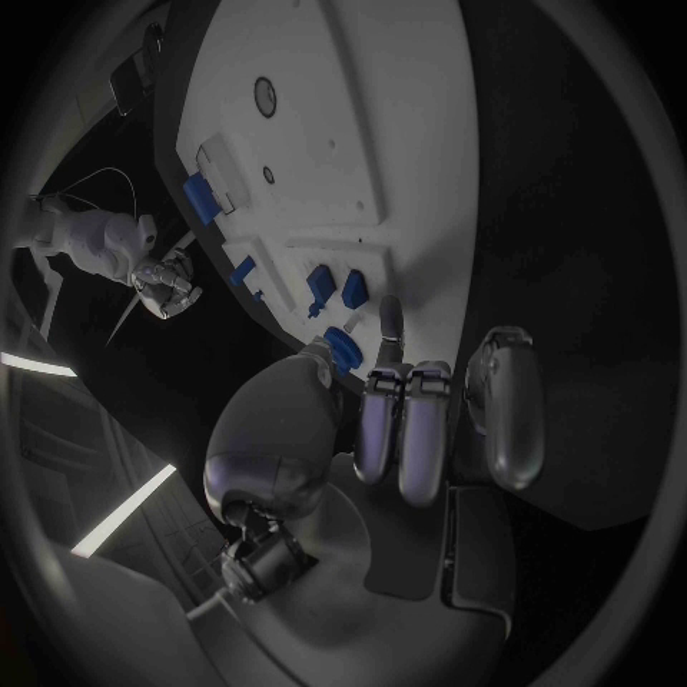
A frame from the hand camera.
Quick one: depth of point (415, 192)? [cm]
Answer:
8.2
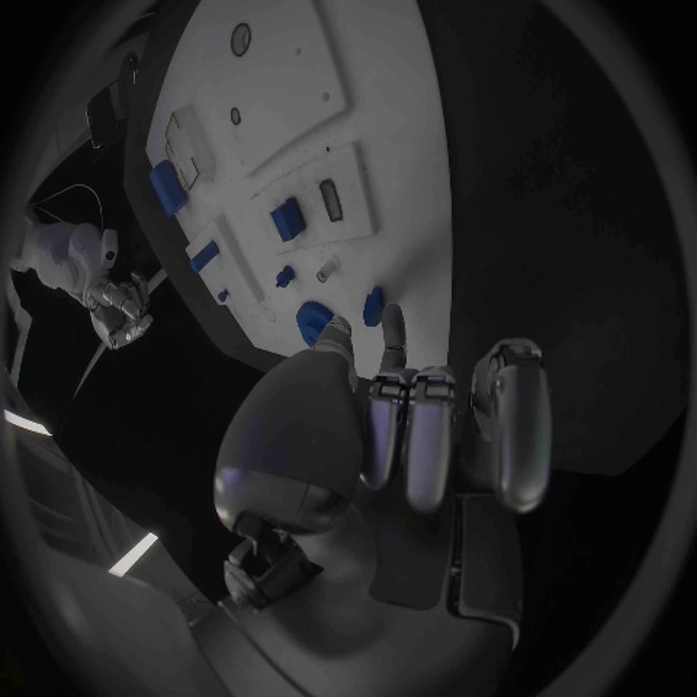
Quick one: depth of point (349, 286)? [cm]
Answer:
17.8
